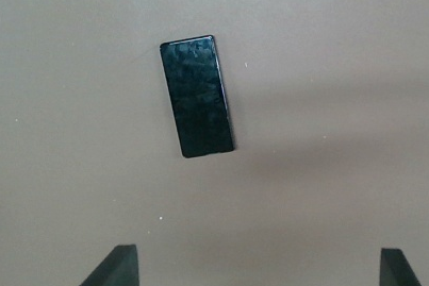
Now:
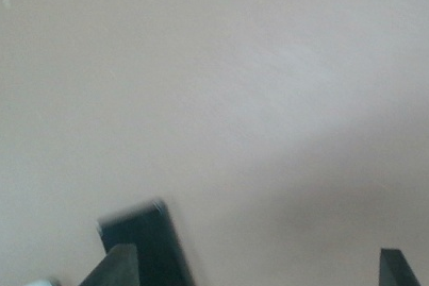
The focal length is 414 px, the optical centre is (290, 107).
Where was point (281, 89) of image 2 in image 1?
out of view
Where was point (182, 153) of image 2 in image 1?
[55, 20]
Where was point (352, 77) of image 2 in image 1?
[198, 3]
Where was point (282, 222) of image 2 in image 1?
[119, 92]
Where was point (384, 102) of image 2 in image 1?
[215, 29]
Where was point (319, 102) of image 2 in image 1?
[169, 14]
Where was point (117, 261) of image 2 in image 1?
on the gripper
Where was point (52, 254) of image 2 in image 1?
out of view
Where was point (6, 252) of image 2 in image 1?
out of view
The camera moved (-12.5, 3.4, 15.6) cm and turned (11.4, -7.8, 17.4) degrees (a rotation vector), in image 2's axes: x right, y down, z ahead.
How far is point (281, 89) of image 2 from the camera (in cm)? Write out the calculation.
Same point in image 1: out of view, so can't triangulate
Estimated depth ≈ 40.8 cm
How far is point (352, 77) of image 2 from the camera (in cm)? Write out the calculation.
Same point in image 1: (198, 3)
Lens distortion: small
Corrected for the turn = (198, 3) rotated by (-11.4, 7.8, -17.4) degrees = (243, 110)
Parallax in x = 243 − 352 = -109 px
Pixels from centre = 243 − 290 = -47 px
Depth = (focal length × move right − pixels from centre × move ahead) / parallax = (414 × (-12.5) − (-47) × 15.6) / (-109) = (-5175 − (-733.2)) / (-109) = -4441.8 / (-109) = 40.8 cm
